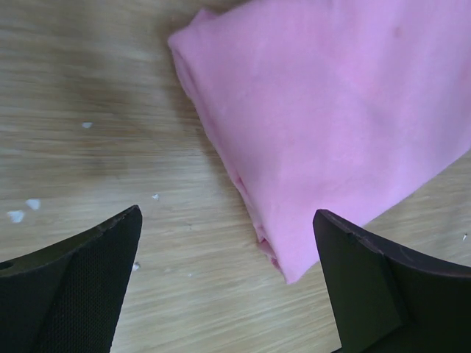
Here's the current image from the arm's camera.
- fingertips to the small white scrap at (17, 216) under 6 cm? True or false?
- False
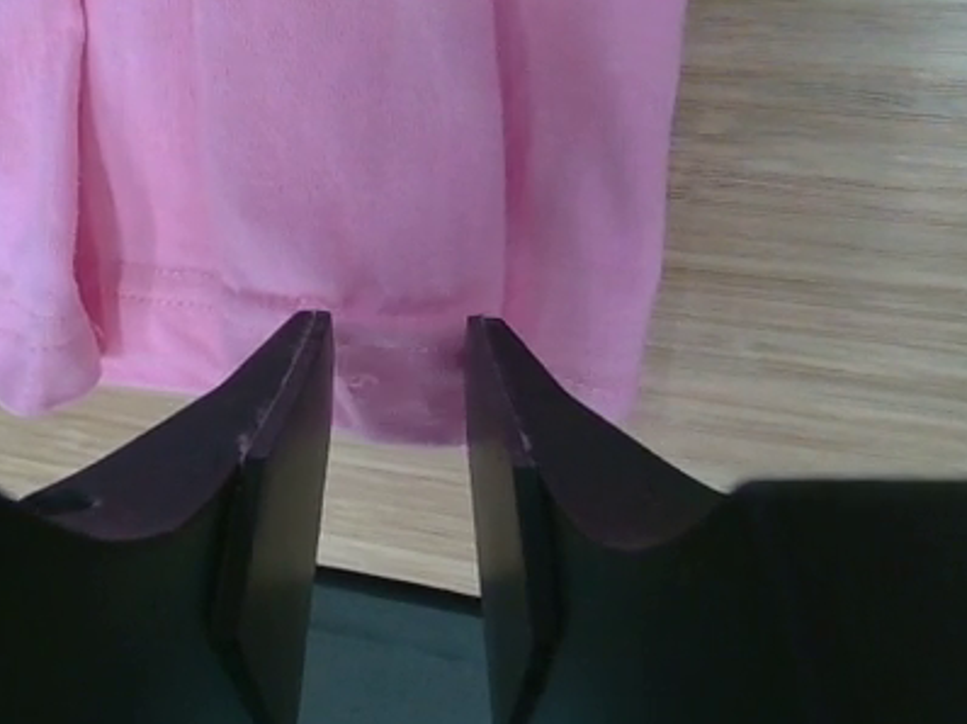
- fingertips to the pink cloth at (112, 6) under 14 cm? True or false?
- True
